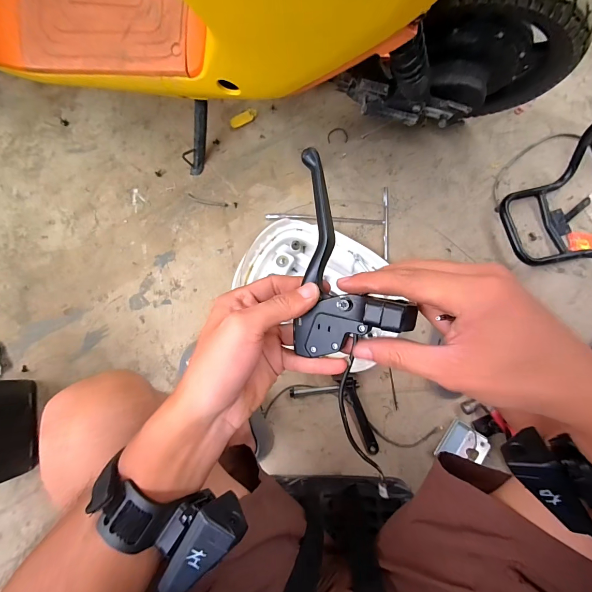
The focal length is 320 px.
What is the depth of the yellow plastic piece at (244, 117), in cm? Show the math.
Opposite edges: (230, 126), (256, 112)
Real size parallel to the image plane ≈ 7.6 cm
Apparent size = √((256 - 230)² + (126 - 112)²) = 30 px
Distance = focal length · real size / apparent size = 320 · 7.6 / 30 = 81.1 cm
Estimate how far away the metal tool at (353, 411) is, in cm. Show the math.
Opposite edges: (289, 389), (377, 453)
Real size parallel to the image plane ≈ 22.9 cm
Apparent size = √((377 - 289)² + (453 - 389)²) = 109 px
Distance = focal length · real size / apparent size = 320 · 22.9 / 109 = 67.2 cm
